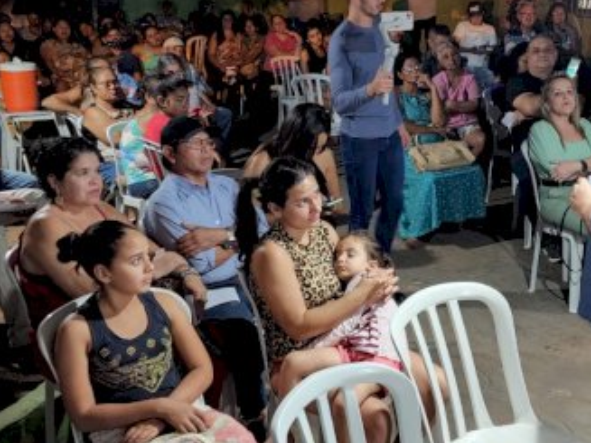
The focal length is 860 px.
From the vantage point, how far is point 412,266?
18.6 ft

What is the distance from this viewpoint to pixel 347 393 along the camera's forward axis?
2314 millimetres

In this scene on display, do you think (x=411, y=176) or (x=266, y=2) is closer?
(x=411, y=176)

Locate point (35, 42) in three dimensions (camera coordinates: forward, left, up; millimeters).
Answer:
(10838, 3058, 2141)

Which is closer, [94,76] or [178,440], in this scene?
[178,440]

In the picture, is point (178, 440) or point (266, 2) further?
point (266, 2)

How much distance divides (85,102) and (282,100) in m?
3.03

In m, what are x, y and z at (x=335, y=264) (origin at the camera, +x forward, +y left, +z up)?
(3.26, -0.15, -0.16)

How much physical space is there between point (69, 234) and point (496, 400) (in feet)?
6.50

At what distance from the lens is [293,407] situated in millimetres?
2195

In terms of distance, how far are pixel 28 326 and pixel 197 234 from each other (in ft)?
3.04

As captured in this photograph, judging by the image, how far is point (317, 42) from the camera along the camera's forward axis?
11105mm

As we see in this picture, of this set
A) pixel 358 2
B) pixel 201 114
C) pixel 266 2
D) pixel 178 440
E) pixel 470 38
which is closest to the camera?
pixel 178 440

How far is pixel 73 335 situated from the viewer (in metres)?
2.70

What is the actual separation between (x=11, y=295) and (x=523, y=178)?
3.17 m

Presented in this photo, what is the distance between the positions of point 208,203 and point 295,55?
7115 mm

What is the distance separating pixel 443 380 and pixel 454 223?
3.49 meters

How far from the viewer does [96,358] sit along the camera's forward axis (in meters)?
2.75

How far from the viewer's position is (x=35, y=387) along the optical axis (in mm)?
4014

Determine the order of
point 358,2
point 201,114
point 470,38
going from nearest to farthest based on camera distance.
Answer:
point 358,2 < point 201,114 < point 470,38

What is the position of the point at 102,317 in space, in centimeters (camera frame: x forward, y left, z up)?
(278, 59, -29)

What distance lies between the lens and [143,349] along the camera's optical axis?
9.18 feet

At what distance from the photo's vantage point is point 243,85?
37.2ft
